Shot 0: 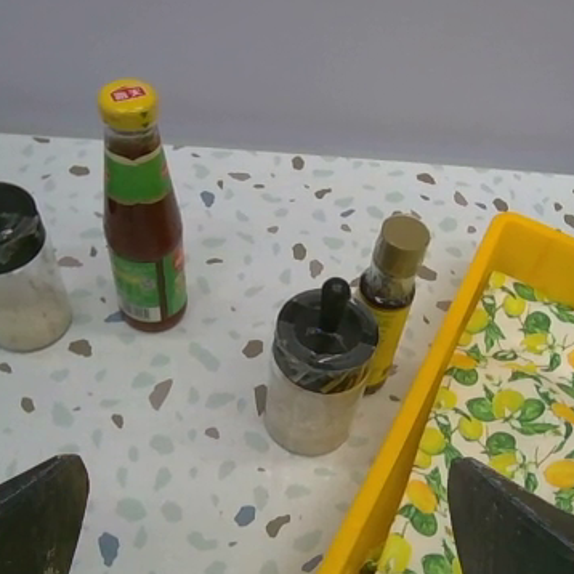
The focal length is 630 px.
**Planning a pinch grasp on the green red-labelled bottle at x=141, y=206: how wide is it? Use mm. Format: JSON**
{"answer_mm": 44}

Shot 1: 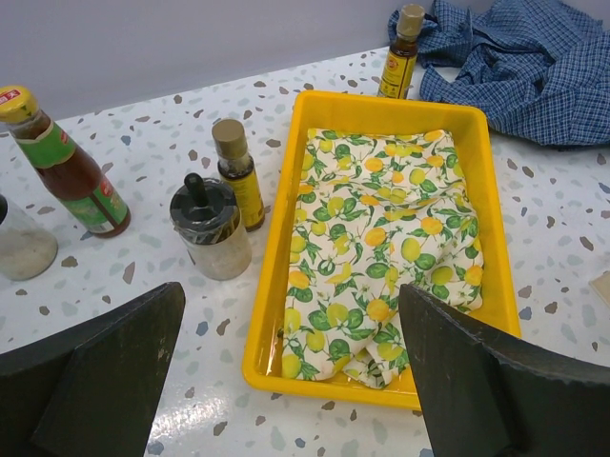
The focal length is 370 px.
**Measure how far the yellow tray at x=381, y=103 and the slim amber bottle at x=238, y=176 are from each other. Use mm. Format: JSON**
{"answer_mm": 231}

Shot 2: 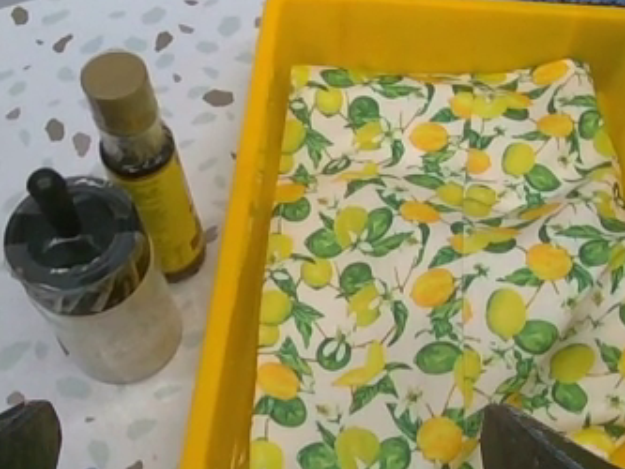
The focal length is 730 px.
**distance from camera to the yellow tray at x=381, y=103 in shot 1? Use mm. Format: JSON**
{"answer_mm": 484}

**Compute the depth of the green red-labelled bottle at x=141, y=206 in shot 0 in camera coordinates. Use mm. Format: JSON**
{"answer_mm": 387}

